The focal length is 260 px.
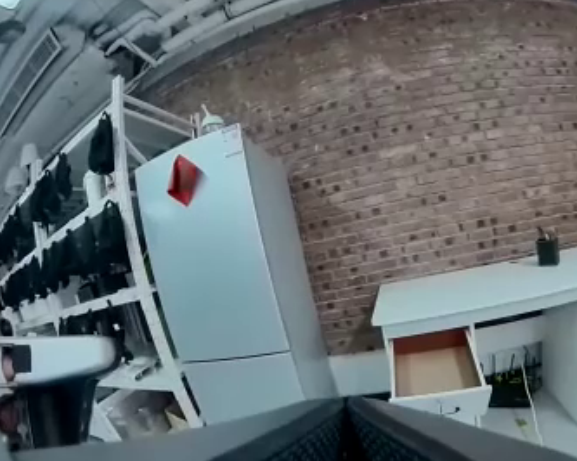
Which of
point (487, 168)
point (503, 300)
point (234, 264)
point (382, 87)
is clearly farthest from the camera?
point (382, 87)

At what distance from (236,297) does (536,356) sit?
1.61 meters

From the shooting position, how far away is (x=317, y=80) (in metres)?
1.50

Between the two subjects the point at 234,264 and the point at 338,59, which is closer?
the point at 234,264

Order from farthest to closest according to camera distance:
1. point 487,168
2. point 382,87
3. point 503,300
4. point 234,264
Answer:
point 382,87 > point 487,168 > point 234,264 > point 503,300

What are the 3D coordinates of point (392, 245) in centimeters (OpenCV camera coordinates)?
(56.0, 7.1, 135.0)

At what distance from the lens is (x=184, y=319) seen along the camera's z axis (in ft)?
3.43

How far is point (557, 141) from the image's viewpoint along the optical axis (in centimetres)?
100.8

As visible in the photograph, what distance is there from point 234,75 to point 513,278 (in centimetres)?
197.7

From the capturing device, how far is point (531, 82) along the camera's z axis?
1.06m

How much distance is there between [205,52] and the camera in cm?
179.2

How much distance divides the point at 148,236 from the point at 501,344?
1804 millimetres

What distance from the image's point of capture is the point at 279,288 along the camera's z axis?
981 mm

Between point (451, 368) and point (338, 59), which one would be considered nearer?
point (451, 368)

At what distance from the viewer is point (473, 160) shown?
1.20 metres

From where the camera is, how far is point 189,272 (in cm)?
102.9

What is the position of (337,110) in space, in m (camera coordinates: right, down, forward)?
(0.256, -0.698, 1.461)

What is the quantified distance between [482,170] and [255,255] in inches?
49.07

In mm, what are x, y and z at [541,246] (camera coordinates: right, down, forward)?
(1087, 32, 819)

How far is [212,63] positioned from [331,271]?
1.65 metres

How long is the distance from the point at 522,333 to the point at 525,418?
45.2cm

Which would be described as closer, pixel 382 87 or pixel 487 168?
pixel 487 168

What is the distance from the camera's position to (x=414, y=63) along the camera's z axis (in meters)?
1.30
